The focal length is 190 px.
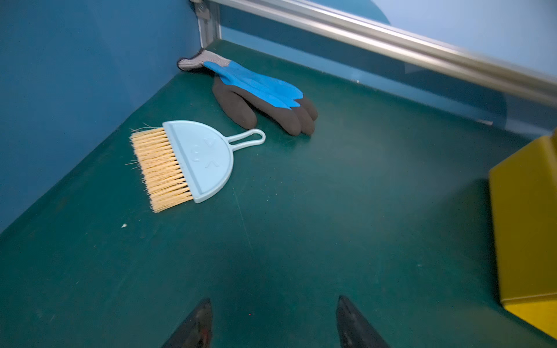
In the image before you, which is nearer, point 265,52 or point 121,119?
point 121,119

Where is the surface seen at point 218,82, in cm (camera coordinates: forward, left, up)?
(29.7, 8.7, 14.5)

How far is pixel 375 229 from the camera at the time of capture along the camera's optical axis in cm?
21.9

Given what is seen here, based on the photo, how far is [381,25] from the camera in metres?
0.338

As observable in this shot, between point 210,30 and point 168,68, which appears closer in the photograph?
point 168,68

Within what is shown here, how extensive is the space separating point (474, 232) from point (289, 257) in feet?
0.774

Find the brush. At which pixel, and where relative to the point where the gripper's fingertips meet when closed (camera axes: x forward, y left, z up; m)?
(180, 162), offset (0.125, 0.107, 0.073)

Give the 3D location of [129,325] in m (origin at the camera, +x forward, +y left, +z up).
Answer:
(0.148, 0.111, -0.101)

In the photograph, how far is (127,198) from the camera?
0.647ft

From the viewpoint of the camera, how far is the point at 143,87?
0.978 feet

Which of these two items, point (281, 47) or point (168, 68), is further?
point (281, 47)

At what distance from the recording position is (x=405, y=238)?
21.9cm

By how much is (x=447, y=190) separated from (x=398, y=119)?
0.445ft

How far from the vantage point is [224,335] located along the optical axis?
152mm

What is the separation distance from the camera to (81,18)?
21.4 cm

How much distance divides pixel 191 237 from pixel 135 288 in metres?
0.055

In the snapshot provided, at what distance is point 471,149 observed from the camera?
12.70 inches

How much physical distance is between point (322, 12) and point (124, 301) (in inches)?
17.92
